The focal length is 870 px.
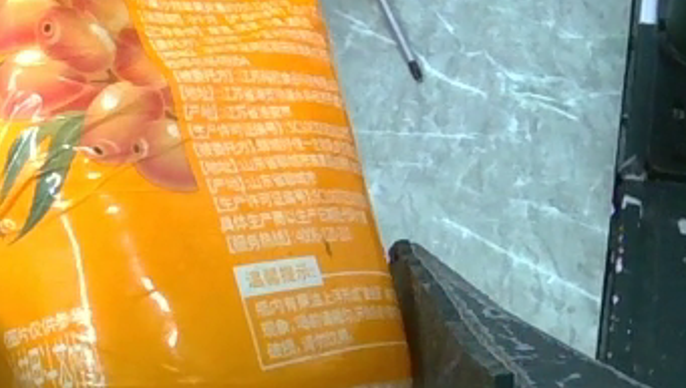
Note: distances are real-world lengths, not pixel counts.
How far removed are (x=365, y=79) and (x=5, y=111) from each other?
0.468 meters

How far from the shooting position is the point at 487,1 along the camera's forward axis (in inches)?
23.26

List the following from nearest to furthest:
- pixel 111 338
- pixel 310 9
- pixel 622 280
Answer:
pixel 111 338, pixel 310 9, pixel 622 280

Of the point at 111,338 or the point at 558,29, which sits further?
the point at 558,29

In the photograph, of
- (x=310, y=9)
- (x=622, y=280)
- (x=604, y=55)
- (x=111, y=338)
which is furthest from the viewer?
(x=604, y=55)

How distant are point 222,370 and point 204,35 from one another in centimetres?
4.6

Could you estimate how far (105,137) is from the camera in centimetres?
10.4

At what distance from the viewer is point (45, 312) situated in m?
0.100

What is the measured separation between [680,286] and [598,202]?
0.204 ft

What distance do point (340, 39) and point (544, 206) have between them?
0.605 ft

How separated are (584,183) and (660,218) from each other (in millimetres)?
43

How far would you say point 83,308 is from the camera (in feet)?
0.326

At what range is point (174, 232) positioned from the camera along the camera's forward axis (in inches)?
4.06

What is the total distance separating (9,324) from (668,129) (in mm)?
452

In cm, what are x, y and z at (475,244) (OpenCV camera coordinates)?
(7.0, 2.7, 48.5)

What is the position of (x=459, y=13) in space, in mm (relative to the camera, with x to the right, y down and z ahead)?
(76, -121, 588)

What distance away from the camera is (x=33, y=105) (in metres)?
0.105

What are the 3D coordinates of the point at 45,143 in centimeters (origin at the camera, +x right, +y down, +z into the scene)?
(-3.7, -0.6, 10.3)

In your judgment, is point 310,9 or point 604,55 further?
point 604,55

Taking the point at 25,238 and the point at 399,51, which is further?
the point at 399,51

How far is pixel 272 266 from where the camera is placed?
4.23 inches

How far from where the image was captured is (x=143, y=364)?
9.9 cm

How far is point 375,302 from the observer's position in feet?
0.380
